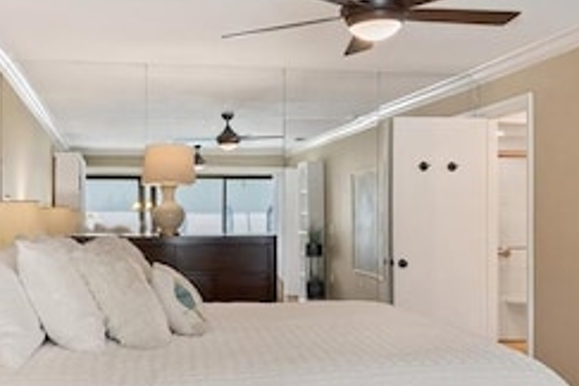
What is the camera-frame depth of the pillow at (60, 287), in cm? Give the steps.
Edge pixels: (37, 238), (83, 351)
True span across the line of sight ≈ 40.4 cm
Span in the image = √((83 − 37)² + (351 − 238)²) = 122 px
Focal length ≈ 740 px
Distance from the camera = focal length × true span ÷ span in the image = 740 × 40.4 ÷ 122 = 245.0 cm
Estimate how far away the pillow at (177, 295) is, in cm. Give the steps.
Edge pixels: (164, 264), (196, 336)
True span across the line of sight ≈ 31.5 cm
Span in the image = √((196 − 164)² + (336 − 264)²) = 79 px
Distance from the camera = focal length × true span ÷ span in the image = 740 × 31.5 ÷ 79 = 295.1 cm
